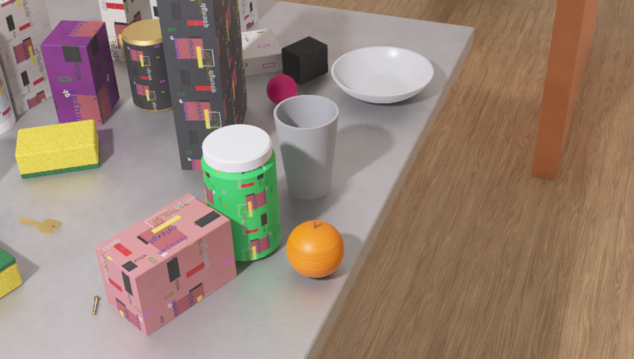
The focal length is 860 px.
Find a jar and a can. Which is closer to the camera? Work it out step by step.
Jar: pixel (244, 187), depth ~ 87.2 cm
Can: pixel (146, 66), depth ~ 114.9 cm
Compare the depths: 87.2 < 114.9
Closer: jar
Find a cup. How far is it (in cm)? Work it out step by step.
Pixel: (307, 143)
Opposite edges: (306, 95), (306, 198)
Apparent size = 198 - 95 = 103 px
True size ~ 12.3 cm
Distance = focal length * true size / apparent size = 860 * 12.3 / 103 = 102.7 cm
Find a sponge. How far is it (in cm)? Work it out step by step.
Pixel: (57, 149)
Opposite edges: (15, 155), (98, 143)
Apparent size = sqrt((98 - 15)**2 + (155 - 143)**2) = 84 px
True size ~ 10.2 cm
Distance = focal length * true size / apparent size = 860 * 10.2 / 84 = 104.4 cm
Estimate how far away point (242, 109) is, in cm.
115.8
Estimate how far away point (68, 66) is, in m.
1.122
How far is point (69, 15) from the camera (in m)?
1.459
